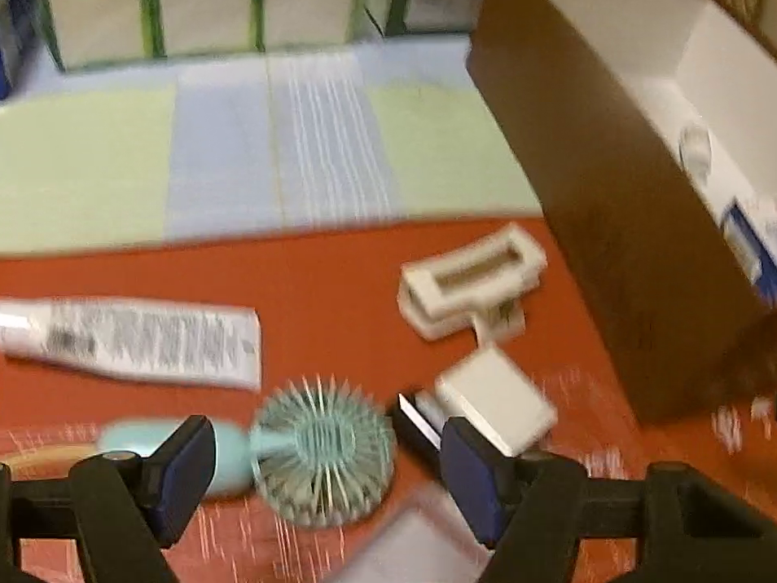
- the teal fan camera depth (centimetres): 24.5
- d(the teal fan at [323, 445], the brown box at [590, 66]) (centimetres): 25.5
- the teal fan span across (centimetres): 5.8
